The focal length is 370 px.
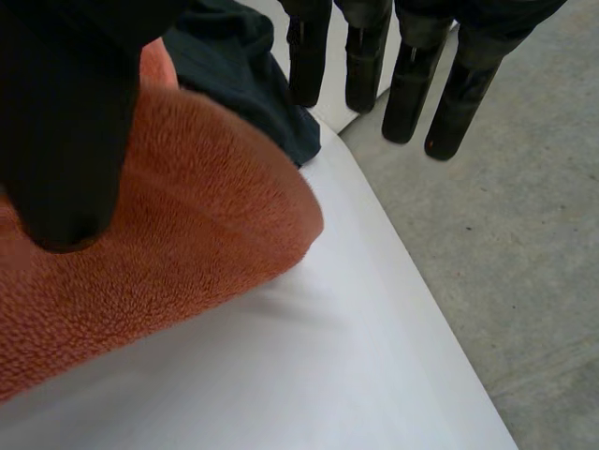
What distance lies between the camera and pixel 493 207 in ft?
1.803

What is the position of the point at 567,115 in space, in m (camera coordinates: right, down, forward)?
(0.389, -0.152, 0.523)

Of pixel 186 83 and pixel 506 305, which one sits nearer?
pixel 186 83

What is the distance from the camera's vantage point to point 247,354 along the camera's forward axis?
196mm

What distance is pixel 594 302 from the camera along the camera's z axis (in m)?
0.432

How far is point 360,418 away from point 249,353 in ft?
0.303

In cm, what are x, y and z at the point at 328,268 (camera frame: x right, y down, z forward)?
(2.9, 4.2, 33.5)

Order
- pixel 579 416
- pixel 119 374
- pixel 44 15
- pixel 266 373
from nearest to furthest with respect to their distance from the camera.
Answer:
pixel 44 15, pixel 119 374, pixel 266 373, pixel 579 416

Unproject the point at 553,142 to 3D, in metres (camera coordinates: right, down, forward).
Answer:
(0.369, -0.113, 0.523)

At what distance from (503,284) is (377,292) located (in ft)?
0.758

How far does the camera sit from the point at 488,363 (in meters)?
0.484

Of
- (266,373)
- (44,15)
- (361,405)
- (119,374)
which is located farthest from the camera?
(361,405)

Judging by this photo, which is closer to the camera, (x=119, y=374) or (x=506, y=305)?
(x=119, y=374)

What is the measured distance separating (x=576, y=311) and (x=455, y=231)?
188 millimetres

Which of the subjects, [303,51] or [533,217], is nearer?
[303,51]

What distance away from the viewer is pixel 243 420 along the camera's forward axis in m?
0.169

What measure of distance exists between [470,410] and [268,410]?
11.90 inches

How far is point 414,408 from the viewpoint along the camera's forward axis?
29.2 cm

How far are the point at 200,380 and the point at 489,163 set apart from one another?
563 millimetres

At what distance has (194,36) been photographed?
1.330 feet

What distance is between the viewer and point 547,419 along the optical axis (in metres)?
0.424

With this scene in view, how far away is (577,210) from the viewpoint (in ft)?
1.560

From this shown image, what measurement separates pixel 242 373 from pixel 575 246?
475mm
